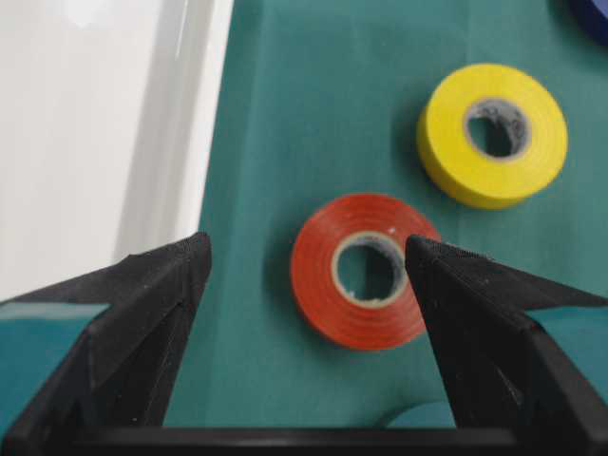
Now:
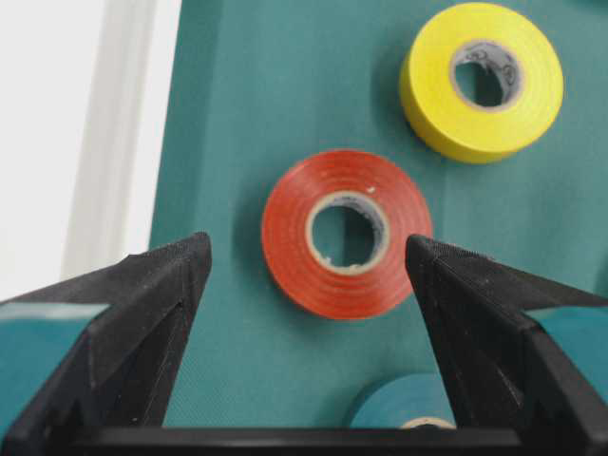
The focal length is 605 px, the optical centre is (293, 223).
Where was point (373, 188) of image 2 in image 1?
[394, 229]
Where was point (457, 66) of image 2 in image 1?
[470, 121]
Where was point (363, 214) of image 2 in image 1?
[383, 253]
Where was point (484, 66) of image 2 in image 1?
[495, 120]
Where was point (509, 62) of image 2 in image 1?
[517, 117]
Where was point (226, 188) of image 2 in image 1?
[258, 227]
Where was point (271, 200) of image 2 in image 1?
[300, 238]
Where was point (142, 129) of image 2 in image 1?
[187, 171]
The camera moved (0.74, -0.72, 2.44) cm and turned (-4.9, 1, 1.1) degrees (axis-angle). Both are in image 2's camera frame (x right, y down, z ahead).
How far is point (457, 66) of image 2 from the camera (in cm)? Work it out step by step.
Match in image 1: (470, 121)
Lens distortion: small
With the camera's turn undone = (470, 121) rotated by (4.9, -1, -1.1) degrees = (459, 64)
Shift in x = 459 - 457 = 2 px, too small to triangulate
Depth by eye ≈ 29.8 cm
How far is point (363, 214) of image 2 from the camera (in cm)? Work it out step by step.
Match in image 1: (383, 253)
Lens distortion: small
With the camera's turn undone = (383, 253) rotated by (4.9, -1, -1.1) degrees = (372, 200)
Shift in y = 200 - 214 = -14 px
Pixels from centre = 200 - 223 = -23 px
Depth = (focal length × move down - pixels from centre × move ahead) / shift = (605 × (-0.72) - (-23) × 2.44) / (-14) = (-435.6 - (-56.12)) / (-14) = -379.48 / (-14) = 27.1 cm
